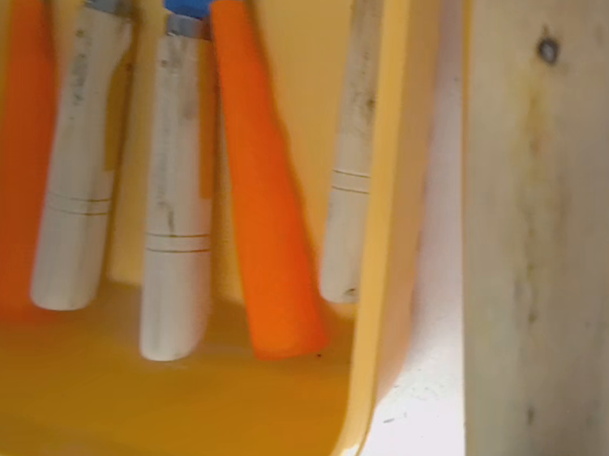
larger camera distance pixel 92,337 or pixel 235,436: pixel 92,337
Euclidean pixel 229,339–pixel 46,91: 14cm
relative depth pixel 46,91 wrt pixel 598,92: 25cm
